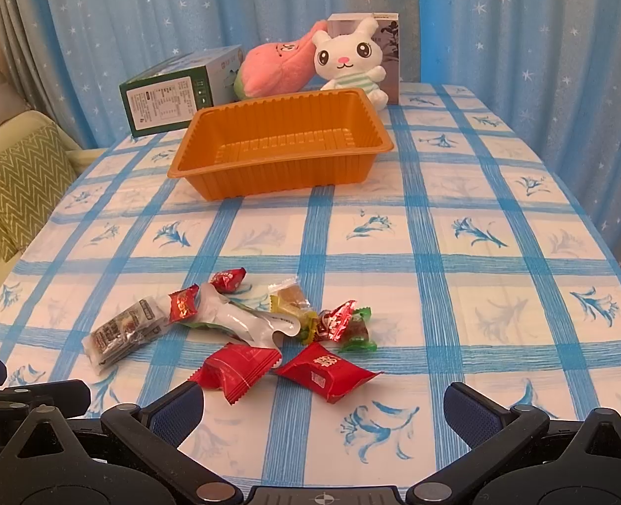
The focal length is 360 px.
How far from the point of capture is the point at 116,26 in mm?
972

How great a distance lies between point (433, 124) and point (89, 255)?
0.58m

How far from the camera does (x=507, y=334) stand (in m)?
0.28

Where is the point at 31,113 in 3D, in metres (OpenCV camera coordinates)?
(-1.153, -0.619, 1.139)

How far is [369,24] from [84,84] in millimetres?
1178

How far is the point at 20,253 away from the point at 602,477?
145.2 cm

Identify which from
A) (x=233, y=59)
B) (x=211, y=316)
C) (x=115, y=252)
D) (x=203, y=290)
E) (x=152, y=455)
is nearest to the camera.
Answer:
(x=152, y=455)

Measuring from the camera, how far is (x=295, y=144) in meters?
0.56

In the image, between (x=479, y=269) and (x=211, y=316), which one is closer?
(x=211, y=316)

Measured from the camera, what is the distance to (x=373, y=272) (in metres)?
0.35

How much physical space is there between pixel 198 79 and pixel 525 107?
753mm

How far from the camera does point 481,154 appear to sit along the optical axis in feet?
1.68

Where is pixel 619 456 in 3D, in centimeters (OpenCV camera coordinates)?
(7.0, 4.3, 5.1)

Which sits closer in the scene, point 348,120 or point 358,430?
point 358,430

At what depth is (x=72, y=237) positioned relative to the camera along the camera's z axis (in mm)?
462

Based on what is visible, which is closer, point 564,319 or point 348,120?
point 564,319

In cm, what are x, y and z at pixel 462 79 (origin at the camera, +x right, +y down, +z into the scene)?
(37.3, -44.6, 80.7)

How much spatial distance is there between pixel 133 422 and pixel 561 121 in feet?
3.23

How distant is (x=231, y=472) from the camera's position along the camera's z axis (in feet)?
0.71

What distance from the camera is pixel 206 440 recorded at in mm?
236

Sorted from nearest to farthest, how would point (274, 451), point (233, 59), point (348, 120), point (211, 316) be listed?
point (274, 451), point (211, 316), point (348, 120), point (233, 59)

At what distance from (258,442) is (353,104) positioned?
50.0 centimetres

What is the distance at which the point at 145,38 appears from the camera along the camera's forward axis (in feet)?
3.22
